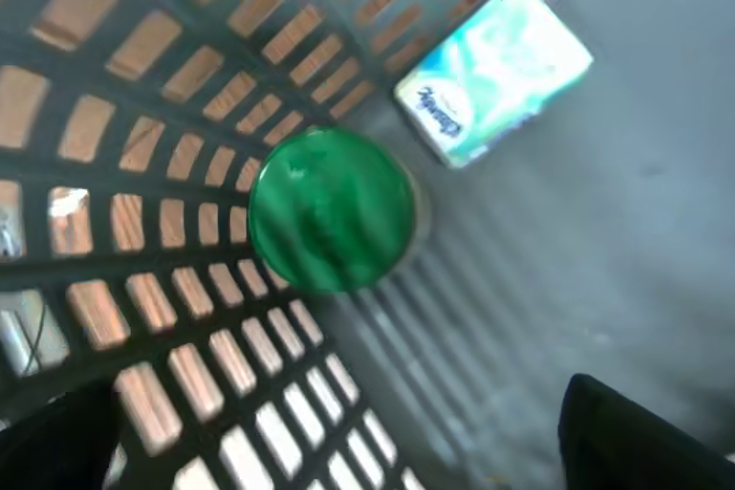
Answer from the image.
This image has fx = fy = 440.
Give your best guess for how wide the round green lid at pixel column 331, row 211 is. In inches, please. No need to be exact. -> 3 in.
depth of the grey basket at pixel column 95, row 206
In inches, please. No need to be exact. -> 6 in.
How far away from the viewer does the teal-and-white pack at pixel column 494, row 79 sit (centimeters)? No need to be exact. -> 20 cm.
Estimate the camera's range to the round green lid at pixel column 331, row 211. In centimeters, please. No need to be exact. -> 17 cm.
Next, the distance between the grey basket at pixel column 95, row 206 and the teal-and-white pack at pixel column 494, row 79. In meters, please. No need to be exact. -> 0.18 m.
